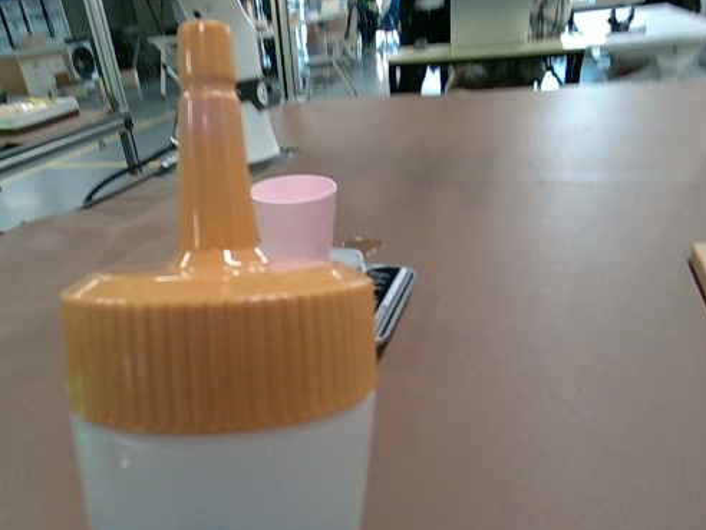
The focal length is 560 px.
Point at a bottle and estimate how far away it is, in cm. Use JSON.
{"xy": [220, 366], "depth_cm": 6.7}
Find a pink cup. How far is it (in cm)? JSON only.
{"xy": [293, 204], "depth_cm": 45.3}
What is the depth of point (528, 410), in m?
0.392
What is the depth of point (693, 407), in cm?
37.8
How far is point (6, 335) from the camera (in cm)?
56.3
